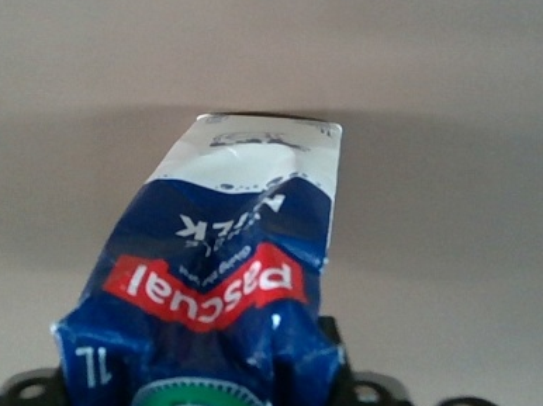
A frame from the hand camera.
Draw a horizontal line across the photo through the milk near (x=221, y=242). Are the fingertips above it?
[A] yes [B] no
[B]
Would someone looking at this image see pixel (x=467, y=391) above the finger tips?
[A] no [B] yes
[A]
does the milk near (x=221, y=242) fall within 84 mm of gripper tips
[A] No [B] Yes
[B]
